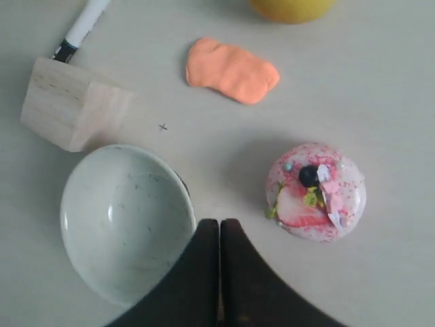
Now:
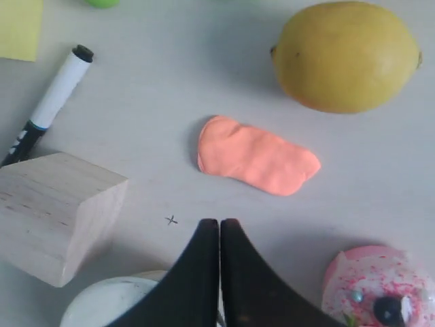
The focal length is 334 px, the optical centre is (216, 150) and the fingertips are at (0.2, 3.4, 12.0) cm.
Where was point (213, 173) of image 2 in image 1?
[196, 84]
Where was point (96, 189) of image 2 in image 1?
[105, 83]
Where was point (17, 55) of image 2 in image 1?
out of view
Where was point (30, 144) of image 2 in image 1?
[63, 59]
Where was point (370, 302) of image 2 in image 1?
[298, 171]
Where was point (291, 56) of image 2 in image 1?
out of view
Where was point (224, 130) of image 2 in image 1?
[207, 47]
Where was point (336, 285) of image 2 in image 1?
[276, 163]
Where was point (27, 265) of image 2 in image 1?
[48, 133]
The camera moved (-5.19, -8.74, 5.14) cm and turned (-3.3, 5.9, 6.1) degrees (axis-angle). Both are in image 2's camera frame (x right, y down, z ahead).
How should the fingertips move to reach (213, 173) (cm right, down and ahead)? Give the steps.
Same point in image 1: (196, 84)
Lens distortion: small
With the camera's turn undone = (196, 84) rotated by (3.3, -5.9, -6.1) degrees = (153, 67)
Disparity in y = 67 - 173 = -106 px
Pixels from centre = 67 - 150 = -83 px
Depth = (focal length × move down - pixels from centre × move ahead) / disparity = (334 × (-8.74) - (-83) × 5.14) / (-106) = (-2919.16 - (-426.62)) / (-106) = -2492.54 / (-106) = 23.5 cm
Right of the camera = (x - centre x) × depth / focal length = (213 - 216) × 23.5 / 334 = -0.2 cm
Down from the camera = (y - centre y) × depth / focal length = (173 - 150) × 23.5 / 334 = 1.6 cm
Offset = (right, down, depth) - fingertips = (-0.2, 1.6, 23.5) - (0.2, 3.4, 12.0) = (-0.4, -1.8, 11.5) cm
Between the fingers? no
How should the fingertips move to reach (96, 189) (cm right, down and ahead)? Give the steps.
Same point in image 1: (105, 83)
Lens distortion: small
With the camera's turn undone = (105, 83) rotated by (3.3, -5.9, -6.1) degrees = (56, 74)
Disparity in y = 74 - 189 = -115 px
Pixels from centre = 74 - 150 = -76 px
Depth = (focal length × move down - pixels from centre × move ahead) / disparity = (334 × (-8.74) - (-76) × 5.14) / (-115) = (-2919.16 - (-390.64)) / (-115) = -2528.52 / (-115) = 22.0 cm
Right of the camera = (x - centre x) × depth / focal length = (96 - 216) × 22.0 / 334 = -7.9 cm
Down from the camera = (y - centre y) × depth / focal length = (189 - 150) × 22.0 / 334 = 2.6 cm
Offset = (right, down, depth) - fingertips = (-7.9, 2.6, 22.0) - (0.2, 3.4, 12.0) = (-8.1, -0.8, 10.0) cm
Between the fingers? no
